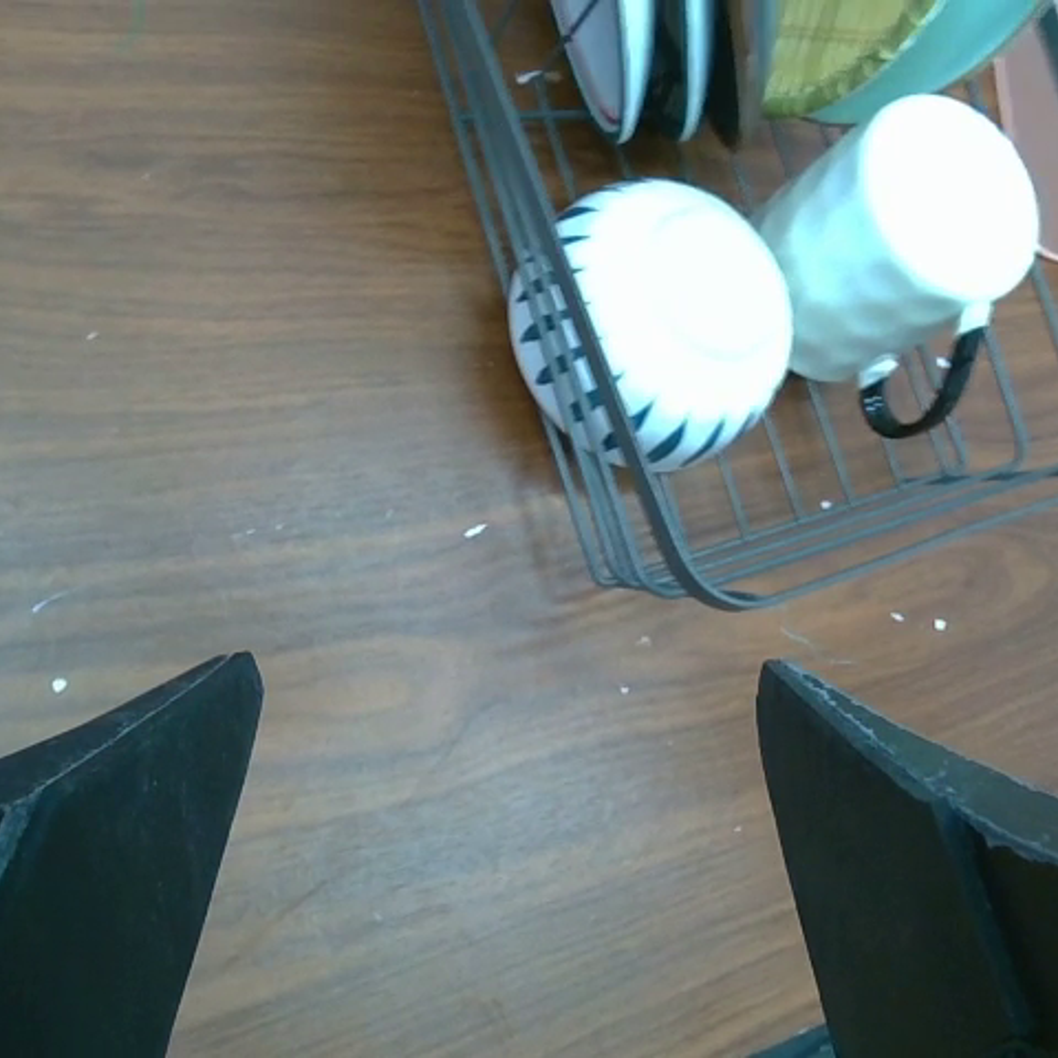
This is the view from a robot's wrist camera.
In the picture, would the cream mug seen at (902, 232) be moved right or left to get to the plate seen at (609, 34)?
left
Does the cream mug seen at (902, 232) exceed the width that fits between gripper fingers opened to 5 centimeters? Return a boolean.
true
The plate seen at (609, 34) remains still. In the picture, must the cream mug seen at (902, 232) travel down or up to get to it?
up
